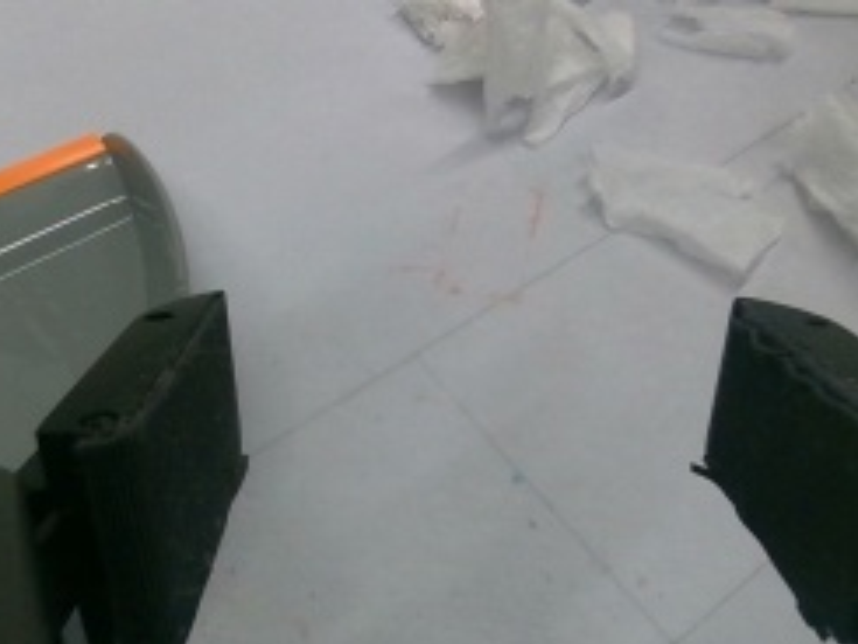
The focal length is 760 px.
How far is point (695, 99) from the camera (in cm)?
24.4
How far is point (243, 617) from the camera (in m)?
0.164
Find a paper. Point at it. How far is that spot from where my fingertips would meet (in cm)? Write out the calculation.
Where the fingertips would meet: at (464, 387), depth ≈ 10.8 cm
Paper: at (663, 201), depth ≈ 21.9 cm
Forward = object depth − fingertip depth = 21.9 − 10.8 = 11.1 cm
Right of the fingertips ≈ 6.2 cm
Down from the fingertips ≈ -5.9 cm
Straight-line distance = √(forward² + right² + down²) = √(11.1² + 6.2² + (-5.9)²) = 14.0 cm
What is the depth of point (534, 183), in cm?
22.7
